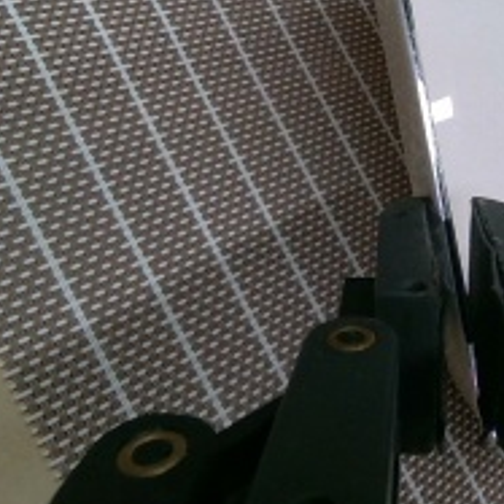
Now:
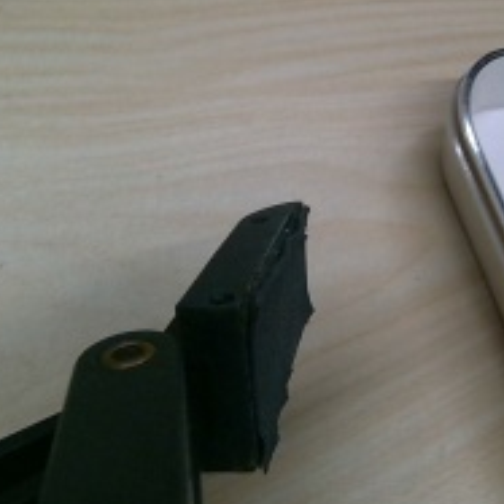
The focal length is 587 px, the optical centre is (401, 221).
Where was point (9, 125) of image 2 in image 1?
out of view
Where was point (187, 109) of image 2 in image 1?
out of view
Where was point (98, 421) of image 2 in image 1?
on the gripper
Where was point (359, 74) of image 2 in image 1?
out of view
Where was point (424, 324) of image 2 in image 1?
out of view
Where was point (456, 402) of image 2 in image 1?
out of view
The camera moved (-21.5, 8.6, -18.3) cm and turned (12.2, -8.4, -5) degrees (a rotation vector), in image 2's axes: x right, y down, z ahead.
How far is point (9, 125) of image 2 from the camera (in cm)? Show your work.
In image 1: out of view, so can't triangulate
Depth by eye ≈ 12.7 cm
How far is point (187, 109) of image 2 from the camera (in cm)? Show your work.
In image 1: out of view, so can't triangulate
Depth by eye ≈ 14.7 cm
